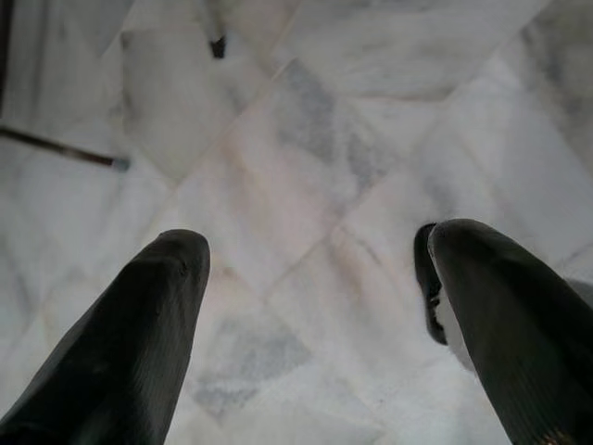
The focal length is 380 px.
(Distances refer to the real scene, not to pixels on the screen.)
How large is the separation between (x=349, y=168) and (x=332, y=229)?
10.7 centimetres

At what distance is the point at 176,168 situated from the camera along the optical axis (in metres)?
0.727

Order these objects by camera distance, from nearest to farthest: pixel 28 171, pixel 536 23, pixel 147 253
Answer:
pixel 147 253, pixel 536 23, pixel 28 171

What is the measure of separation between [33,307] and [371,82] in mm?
865

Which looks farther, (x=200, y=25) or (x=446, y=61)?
(x=200, y=25)

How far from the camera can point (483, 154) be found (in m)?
0.583

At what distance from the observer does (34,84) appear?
0.842 metres

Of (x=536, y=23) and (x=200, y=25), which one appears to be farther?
(x=200, y=25)

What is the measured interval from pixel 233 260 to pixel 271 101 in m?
0.293

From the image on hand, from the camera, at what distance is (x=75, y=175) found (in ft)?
2.692

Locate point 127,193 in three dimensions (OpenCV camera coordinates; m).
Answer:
(-0.358, -0.063, 0.776)

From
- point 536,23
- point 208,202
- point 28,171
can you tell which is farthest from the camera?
point 28,171

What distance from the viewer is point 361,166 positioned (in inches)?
24.77

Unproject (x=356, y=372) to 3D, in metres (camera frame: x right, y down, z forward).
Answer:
(0.094, 0.254, 0.648)

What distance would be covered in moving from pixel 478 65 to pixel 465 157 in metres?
0.141

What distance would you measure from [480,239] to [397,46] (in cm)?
60.5

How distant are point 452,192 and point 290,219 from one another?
0.269 meters

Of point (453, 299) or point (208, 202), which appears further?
point (208, 202)

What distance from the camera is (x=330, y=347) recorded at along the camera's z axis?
657 millimetres

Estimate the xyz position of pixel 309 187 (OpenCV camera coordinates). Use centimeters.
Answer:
(1.3, -6.2, 65.2)

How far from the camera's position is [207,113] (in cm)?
70.2

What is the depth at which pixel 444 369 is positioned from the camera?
613 mm

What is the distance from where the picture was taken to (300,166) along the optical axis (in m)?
0.654
